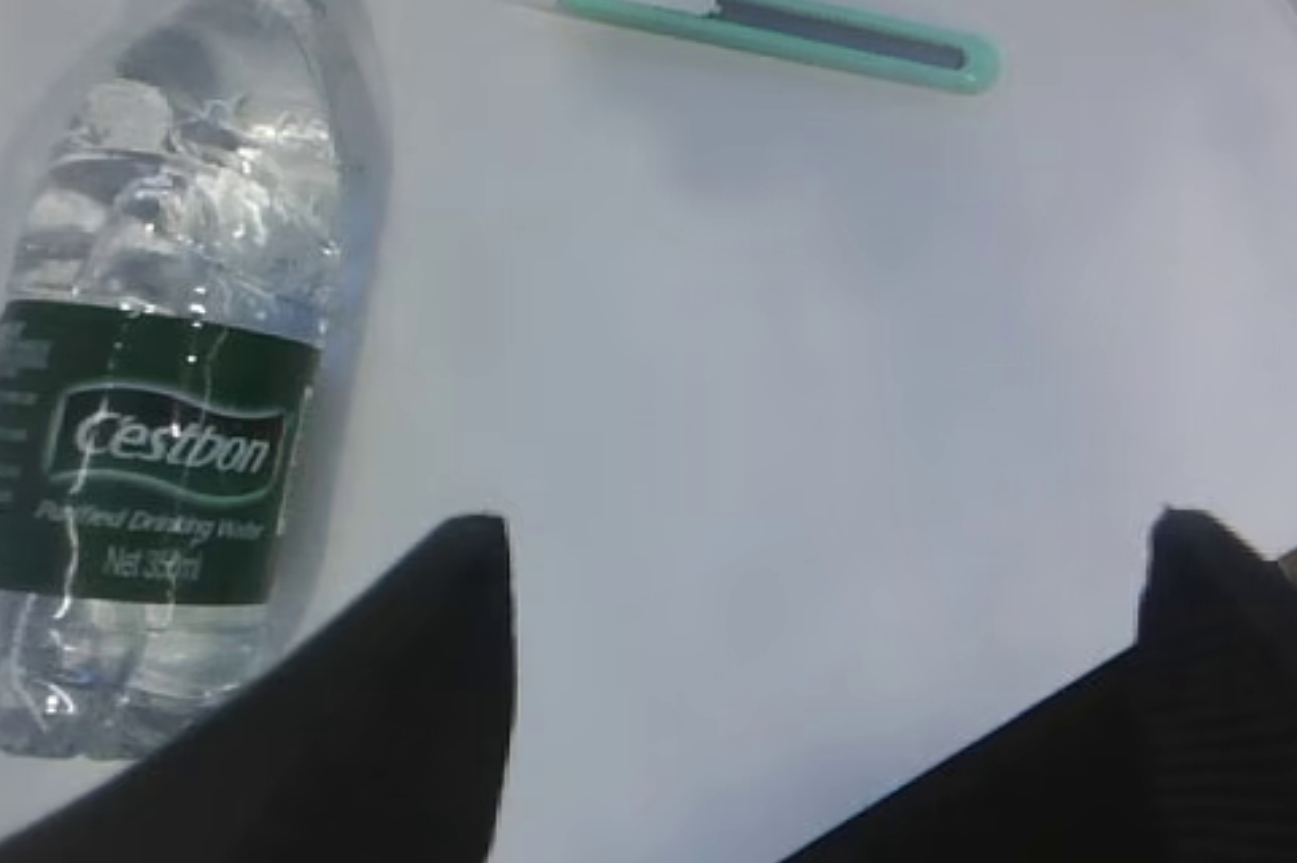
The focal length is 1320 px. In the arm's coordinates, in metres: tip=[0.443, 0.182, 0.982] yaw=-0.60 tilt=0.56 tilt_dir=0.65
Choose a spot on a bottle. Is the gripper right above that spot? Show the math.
Bottle: at (146, 362)
Spot straight below the gripper: (650, 518)
Error right in the image ≈ -0.101 m
Error up in the image ≈ 0.030 m
Image right, in the arm's axes = (cos(yaw), sin(yaw)) = (cos(-0.60), sin(-0.60)) = (0.825, -0.565)
Image up, in the arm's axes = (-sin(yaw), cos(yaw)) = (0.565, 0.825)
Move = error right · image right + error up · image up = -0.101 · (0.825, -0.565) + 0.030 · (0.565, 0.825) = (-0.066, 0.082) m
New position = tip + move = (0.443, 0.182) + (-0.066, 0.082) = (0.377, 0.264) m
Distance to move = √((-0.066)² + 0.082²) = 0.105 m
Lined up (within 0.02 m)? 0.105 ≥ 0.02, so no
